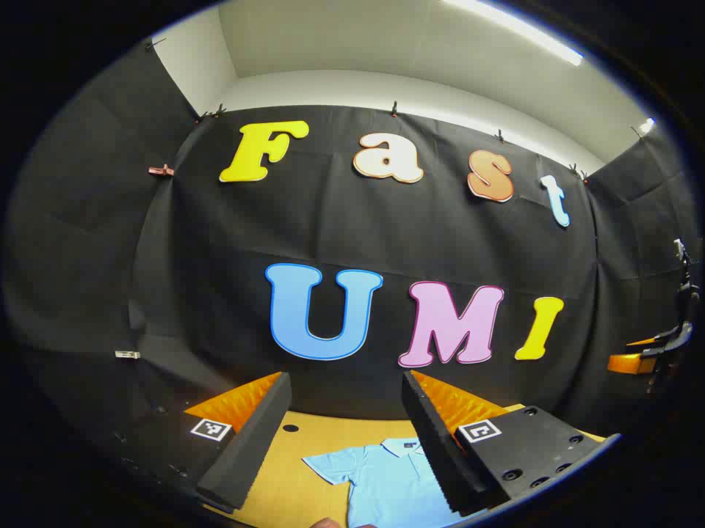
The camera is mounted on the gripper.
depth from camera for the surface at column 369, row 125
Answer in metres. roughly 0.747 m
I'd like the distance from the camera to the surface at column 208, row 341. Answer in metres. roughly 0.630 m
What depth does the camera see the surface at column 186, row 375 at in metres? roughly 0.562 m
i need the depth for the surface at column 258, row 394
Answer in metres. roughly 0.111 m
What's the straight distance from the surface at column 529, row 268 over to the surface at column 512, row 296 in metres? roughly 0.147 m
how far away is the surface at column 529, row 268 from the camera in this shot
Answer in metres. roughly 0.696 m
